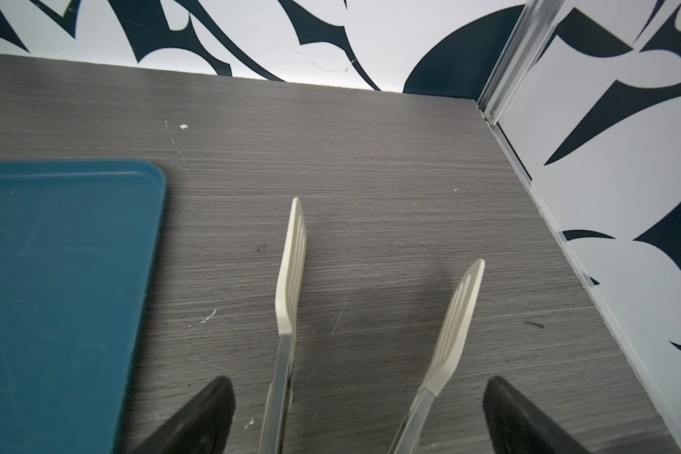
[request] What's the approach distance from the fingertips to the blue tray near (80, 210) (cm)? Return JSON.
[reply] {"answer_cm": 14}
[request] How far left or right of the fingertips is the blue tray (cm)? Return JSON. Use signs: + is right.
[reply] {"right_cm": -22}
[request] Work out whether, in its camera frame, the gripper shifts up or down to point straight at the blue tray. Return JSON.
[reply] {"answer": "up"}
